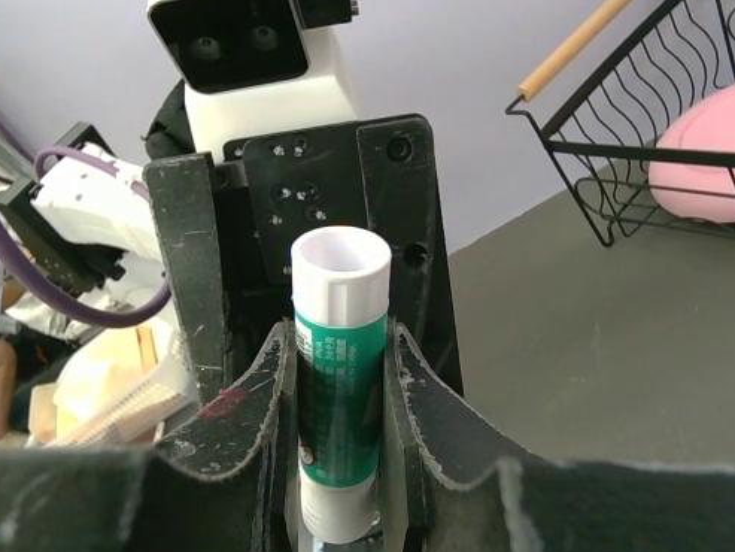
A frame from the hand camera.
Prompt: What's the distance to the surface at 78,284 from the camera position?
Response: The camera is 47.6 centimeters from the surface at 78,284.

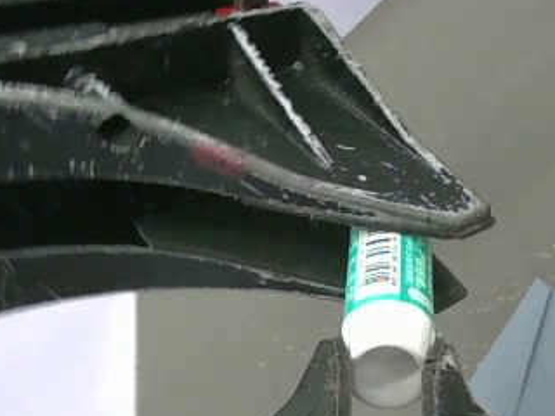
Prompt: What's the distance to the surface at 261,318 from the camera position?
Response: The camera is 69.6 centimeters from the surface at 261,318.

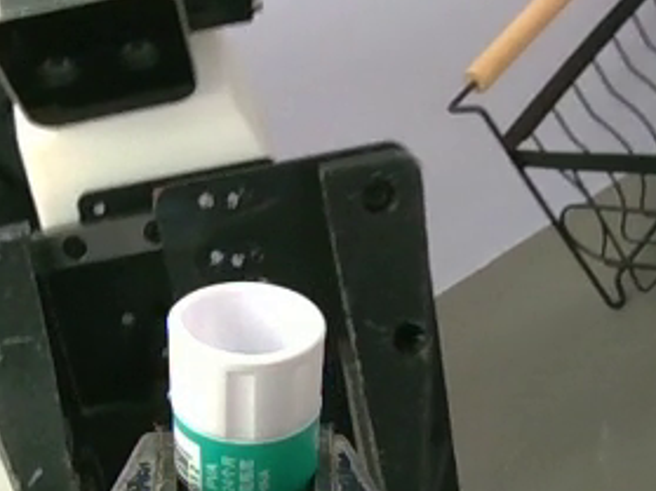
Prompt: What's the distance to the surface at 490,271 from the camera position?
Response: The camera is 78.8 centimeters from the surface at 490,271.

